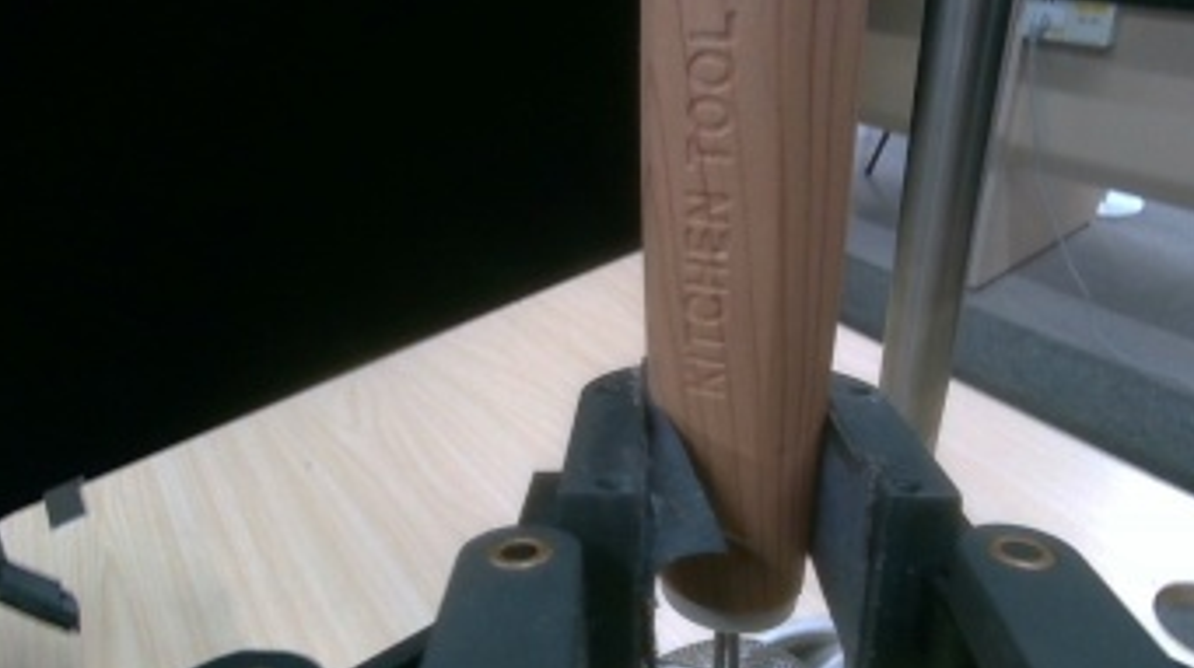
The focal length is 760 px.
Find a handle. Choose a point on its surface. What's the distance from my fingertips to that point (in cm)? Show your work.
Where the fingertips would meet: pixel (713, 421), depth ~ 11.2 cm
Handle: pixel (754, 19), depth ~ 6.8 cm
Ahead = object depth - fingertip depth = 6.8 - 11.2 = -4.4 cm
Right of the fingertips ~ 0.0 cm
Down from the fingertips ~ -3.9 cm
Distance = sqrt(ahead**2 + right**2 + down**2) = sqrt((-4.4)**2 + 0.0**2 + (-3.9)**2) = 5.9 cm
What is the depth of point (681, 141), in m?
0.07
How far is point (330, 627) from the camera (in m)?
0.42
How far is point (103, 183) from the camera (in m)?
0.79
